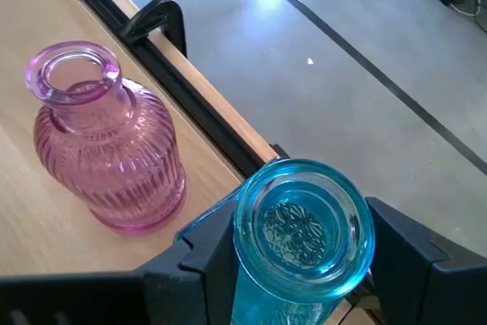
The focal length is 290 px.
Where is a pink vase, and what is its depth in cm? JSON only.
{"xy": [105, 134], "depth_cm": 12.0}
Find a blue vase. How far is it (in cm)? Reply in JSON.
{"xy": [305, 230], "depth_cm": 9.2}
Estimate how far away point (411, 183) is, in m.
1.418
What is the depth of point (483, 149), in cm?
162.2
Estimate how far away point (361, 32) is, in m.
1.843
